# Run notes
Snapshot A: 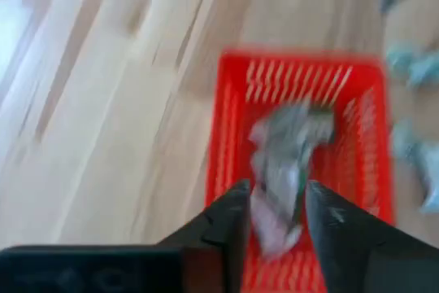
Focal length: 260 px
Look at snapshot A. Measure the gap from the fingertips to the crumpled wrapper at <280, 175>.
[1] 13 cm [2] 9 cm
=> 2
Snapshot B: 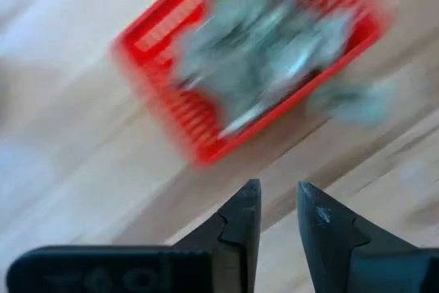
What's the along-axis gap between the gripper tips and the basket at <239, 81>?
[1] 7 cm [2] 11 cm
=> 2
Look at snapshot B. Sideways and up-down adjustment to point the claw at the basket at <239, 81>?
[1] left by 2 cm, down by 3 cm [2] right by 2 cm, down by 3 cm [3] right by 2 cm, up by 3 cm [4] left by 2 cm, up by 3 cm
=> 4
